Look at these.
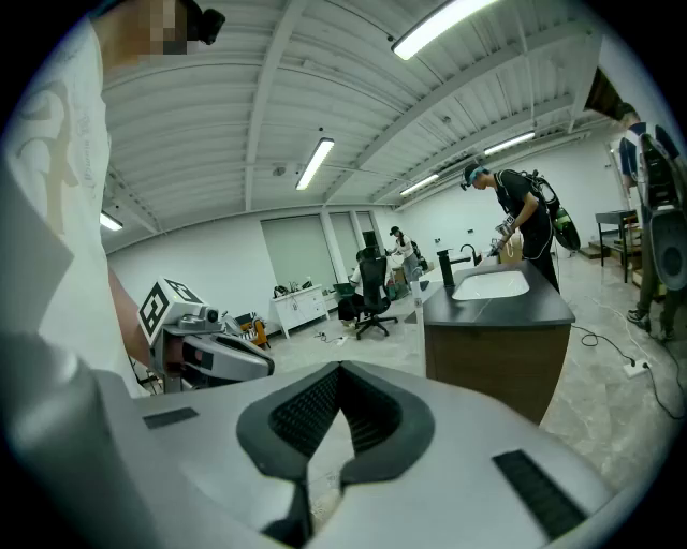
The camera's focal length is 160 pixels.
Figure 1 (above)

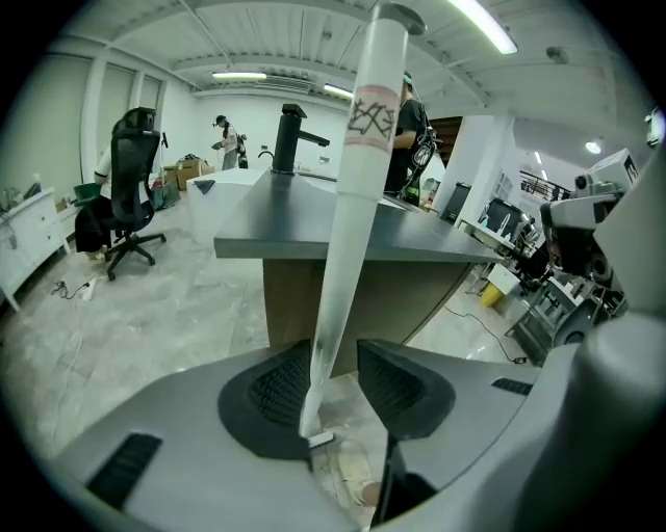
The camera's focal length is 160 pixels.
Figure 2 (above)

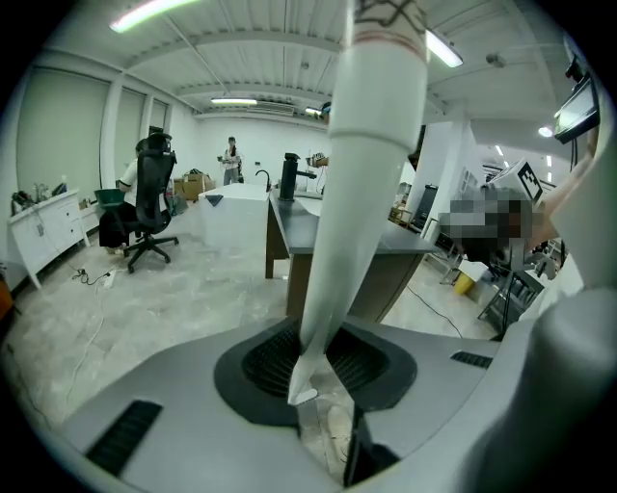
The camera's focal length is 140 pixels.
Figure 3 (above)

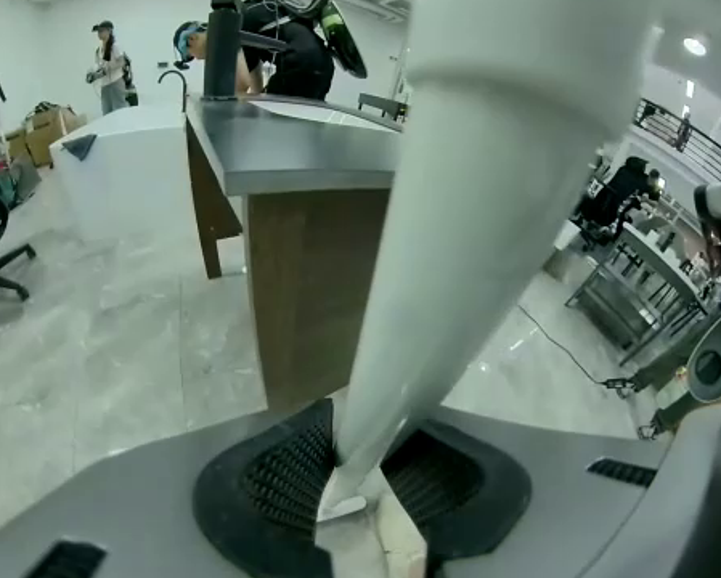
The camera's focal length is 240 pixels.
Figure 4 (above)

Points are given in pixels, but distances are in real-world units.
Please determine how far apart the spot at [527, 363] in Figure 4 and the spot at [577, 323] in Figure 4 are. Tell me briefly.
Approximately 3.0 ft.
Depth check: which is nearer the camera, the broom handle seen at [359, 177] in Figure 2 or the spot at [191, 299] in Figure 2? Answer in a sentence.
The broom handle seen at [359, 177] in Figure 2 is closest.
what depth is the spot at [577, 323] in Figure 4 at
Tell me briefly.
Estimated at 5.1 ft.
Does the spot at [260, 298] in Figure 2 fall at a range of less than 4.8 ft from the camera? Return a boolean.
True
